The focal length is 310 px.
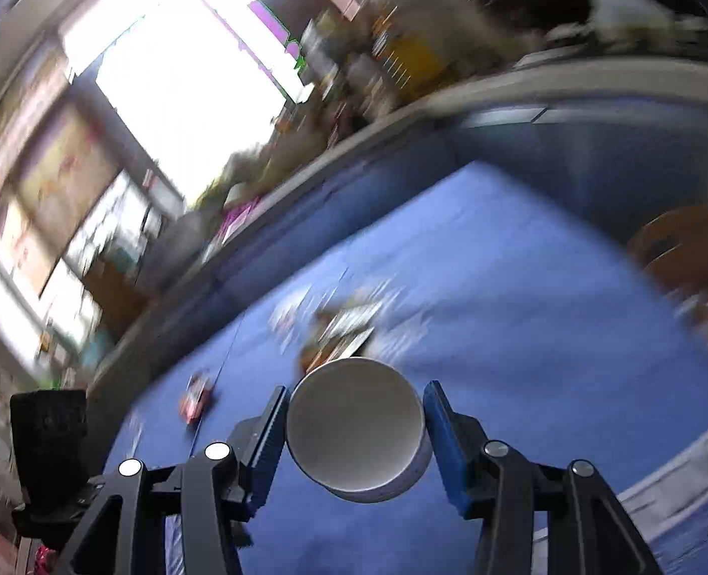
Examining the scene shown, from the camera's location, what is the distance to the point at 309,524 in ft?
0.571

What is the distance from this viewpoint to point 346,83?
966 millimetres

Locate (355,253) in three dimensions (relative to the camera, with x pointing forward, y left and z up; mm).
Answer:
(446, -1, 50)

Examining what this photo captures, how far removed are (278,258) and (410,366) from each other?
632 millimetres

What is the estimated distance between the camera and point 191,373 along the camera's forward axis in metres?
0.547

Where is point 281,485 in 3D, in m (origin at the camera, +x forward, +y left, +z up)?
(0.217, 0.062, -0.167)

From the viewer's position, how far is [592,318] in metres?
0.154

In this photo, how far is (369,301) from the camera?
32.5 centimetres

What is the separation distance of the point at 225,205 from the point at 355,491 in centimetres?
119.1

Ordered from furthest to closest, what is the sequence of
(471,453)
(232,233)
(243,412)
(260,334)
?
(232,233)
(260,334)
(243,412)
(471,453)

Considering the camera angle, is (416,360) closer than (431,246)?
Yes

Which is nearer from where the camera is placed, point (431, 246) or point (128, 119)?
point (431, 246)

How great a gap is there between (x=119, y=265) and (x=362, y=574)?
4.862 feet

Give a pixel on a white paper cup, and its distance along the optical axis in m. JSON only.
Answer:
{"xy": [357, 427], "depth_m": 0.092}

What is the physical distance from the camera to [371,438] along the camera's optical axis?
0.090m

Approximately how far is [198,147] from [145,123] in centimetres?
33.1

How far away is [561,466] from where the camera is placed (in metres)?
0.115

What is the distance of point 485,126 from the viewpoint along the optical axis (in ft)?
1.925
